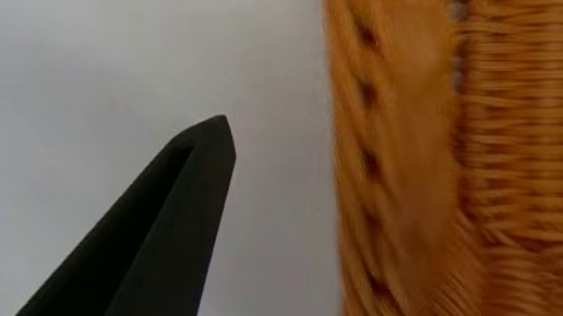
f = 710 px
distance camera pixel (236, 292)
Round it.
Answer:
About 24 cm.
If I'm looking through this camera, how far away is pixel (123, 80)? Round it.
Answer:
About 23 cm.
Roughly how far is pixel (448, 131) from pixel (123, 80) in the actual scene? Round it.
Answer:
About 10 cm.
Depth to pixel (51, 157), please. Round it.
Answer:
About 23 cm.
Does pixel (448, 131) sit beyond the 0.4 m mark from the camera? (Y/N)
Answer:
N.
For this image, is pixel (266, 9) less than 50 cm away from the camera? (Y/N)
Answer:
Y.
